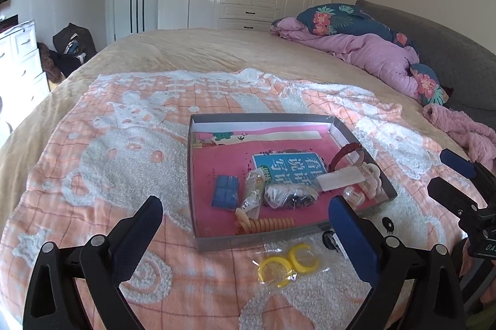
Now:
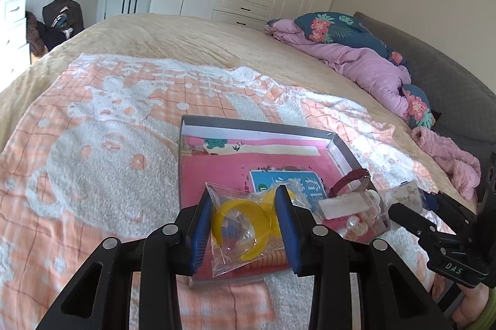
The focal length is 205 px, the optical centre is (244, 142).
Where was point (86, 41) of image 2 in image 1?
[101, 64]
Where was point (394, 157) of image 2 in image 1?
[401, 135]
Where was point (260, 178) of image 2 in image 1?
[262, 161]
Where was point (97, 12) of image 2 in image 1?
[106, 35]
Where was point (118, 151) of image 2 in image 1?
[139, 149]
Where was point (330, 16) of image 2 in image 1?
[330, 8]
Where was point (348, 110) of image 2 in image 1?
[354, 96]
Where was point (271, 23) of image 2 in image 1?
[275, 23]
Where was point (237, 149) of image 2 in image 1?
[242, 138]
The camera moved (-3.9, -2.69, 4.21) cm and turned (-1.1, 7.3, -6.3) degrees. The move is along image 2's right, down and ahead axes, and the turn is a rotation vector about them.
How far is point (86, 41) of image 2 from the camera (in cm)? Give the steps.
Same point in image 1: (101, 64)
Lens distortion: too large to triangulate
Estimated depth ≈ 53.8 cm
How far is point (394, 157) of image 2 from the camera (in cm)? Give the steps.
Same point in image 1: (401, 135)
Lens distortion: too large to triangulate
Estimated depth ≈ 46.8 cm
